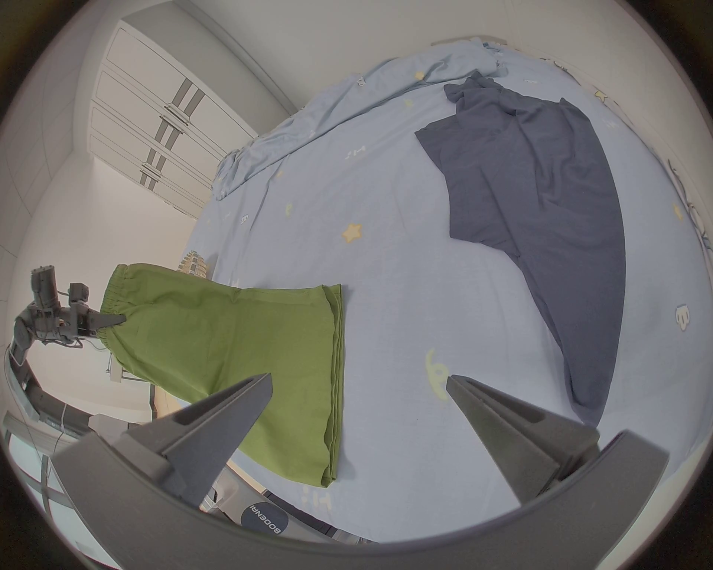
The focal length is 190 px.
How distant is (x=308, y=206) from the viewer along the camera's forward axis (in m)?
0.387

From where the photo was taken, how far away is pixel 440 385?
170 millimetres

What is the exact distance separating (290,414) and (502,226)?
35.6 cm

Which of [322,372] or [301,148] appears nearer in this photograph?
[322,372]

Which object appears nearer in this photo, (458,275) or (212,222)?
(458,275)

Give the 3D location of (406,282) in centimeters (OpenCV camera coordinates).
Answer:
(6.0, -0.3, 22.8)

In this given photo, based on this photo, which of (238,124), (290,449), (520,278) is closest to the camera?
(520,278)

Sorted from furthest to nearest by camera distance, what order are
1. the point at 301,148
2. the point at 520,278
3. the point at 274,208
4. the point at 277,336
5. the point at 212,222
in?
the point at 212,222 > the point at 301,148 > the point at 274,208 > the point at 277,336 > the point at 520,278

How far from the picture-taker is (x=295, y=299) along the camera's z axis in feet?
0.951

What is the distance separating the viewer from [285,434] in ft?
0.697

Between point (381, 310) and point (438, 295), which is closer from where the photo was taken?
point (438, 295)

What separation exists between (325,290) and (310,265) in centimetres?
7.2

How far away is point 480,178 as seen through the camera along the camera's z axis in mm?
215

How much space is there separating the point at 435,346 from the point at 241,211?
70.1 cm

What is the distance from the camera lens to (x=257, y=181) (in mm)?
633

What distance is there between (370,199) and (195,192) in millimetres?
2130

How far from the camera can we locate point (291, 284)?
32.4 cm

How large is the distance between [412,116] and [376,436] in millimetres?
599

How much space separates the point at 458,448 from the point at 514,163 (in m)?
0.355

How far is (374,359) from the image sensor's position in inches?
8.38

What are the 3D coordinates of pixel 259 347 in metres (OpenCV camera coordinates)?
(-0.157, 0.101, 0.284)

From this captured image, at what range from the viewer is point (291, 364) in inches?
10.08

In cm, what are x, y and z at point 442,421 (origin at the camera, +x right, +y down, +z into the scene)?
(8.6, 13.4, 15.6)
